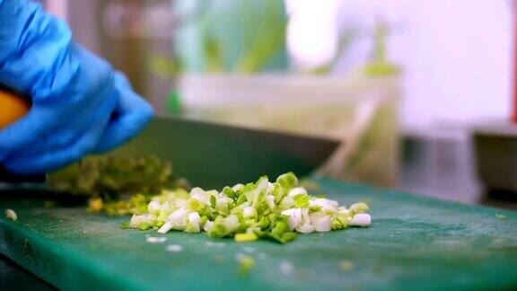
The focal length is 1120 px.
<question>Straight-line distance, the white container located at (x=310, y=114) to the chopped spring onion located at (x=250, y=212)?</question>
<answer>49 centimeters.</answer>
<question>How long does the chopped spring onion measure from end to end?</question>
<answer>16 centimeters.</answer>
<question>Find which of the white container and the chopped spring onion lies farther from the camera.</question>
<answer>The white container.</answer>
